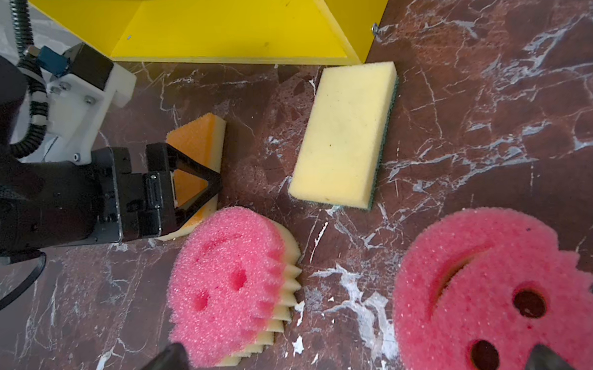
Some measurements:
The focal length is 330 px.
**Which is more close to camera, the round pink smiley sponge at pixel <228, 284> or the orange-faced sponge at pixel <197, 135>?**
the round pink smiley sponge

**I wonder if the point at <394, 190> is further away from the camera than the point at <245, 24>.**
no

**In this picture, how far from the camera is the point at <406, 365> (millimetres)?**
~170 mm

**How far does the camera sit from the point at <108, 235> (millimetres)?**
~277 mm

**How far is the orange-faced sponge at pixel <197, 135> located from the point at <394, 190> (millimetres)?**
~224 mm

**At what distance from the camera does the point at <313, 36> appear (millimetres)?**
~345 mm

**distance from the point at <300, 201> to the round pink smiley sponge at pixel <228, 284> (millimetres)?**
~84 mm

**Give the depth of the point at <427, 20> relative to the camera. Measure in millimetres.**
~283 mm

